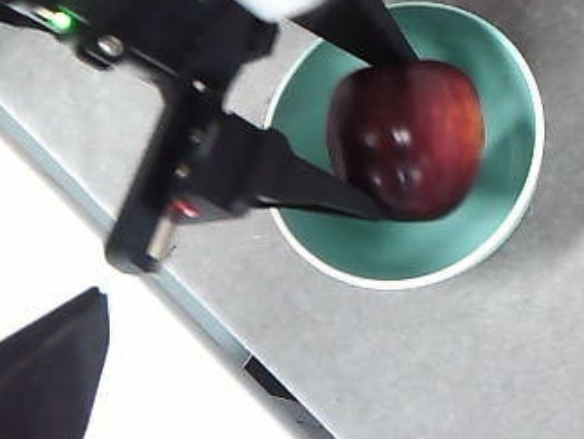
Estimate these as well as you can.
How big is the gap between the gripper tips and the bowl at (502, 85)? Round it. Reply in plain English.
roughly 0.22 meters
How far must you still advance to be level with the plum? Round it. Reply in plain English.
Around 0.15 meters to go.
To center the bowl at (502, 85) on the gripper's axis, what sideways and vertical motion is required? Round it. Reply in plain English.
Move the gripper 0.06 meters to the right and 0.04 meters down.
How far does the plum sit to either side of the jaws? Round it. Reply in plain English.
For the plum: 0.02 meters to the right.
